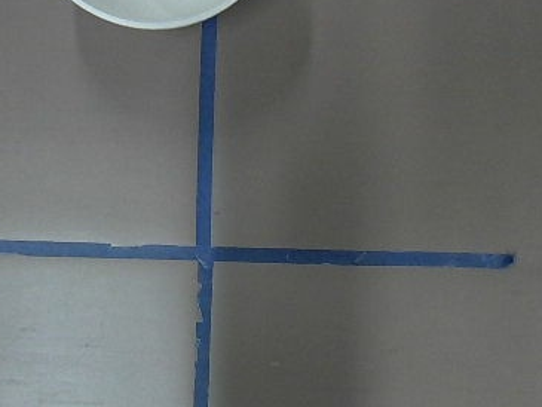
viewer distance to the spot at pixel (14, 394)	447 mm
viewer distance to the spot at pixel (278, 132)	459 mm
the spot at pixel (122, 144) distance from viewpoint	450 mm
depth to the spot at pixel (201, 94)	454 mm
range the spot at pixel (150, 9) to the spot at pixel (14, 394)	269 mm
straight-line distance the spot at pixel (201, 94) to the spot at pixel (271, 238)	106 mm
